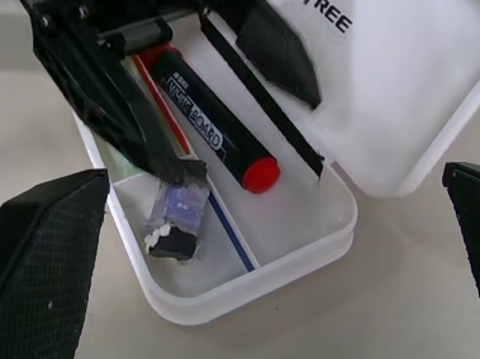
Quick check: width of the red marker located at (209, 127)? 1.7 cm
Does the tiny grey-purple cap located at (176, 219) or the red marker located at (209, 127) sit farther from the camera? The farther one is the red marker.
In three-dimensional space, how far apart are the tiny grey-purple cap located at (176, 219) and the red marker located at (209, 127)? Looks like 5.1 cm.
